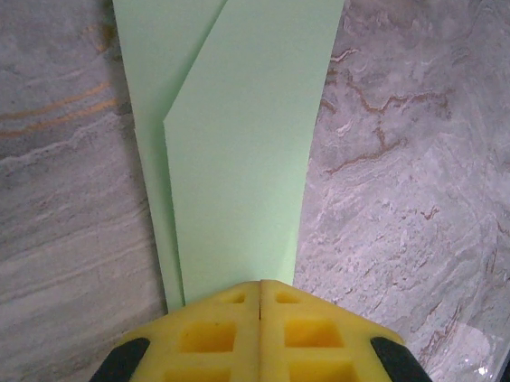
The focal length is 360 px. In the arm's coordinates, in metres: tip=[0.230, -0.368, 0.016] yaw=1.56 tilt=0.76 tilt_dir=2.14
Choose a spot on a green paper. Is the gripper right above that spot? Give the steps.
Green paper: at (239, 123)
Where the gripper would land: (250, 298)
Error right in the image ≈ -0.007 m
Error up in the image ≈ 0.046 m
Image right, in the arm's axes = (cos(yaw), sin(yaw)) = (cos(1.56), sin(1.56)) = (0.011, 1.000)
Image up, in the arm's axes = (-sin(yaw), cos(yaw)) = (-1.000, 0.011)
Move = error right * image right + error up * image up = -0.007 * (0.011, 1.000) + 0.046 * (-1.000, 0.011) = (-0.046, -0.006) m
New position = tip + move = (0.230, -0.368) + (-0.046, -0.006) = (0.184, -0.374) m
Distance to move = sqrt((-0.046)^2 + (-0.006)^2) = 0.046 m
Lined up (within 0.02 m)? 0.046 >= 0.02, so no
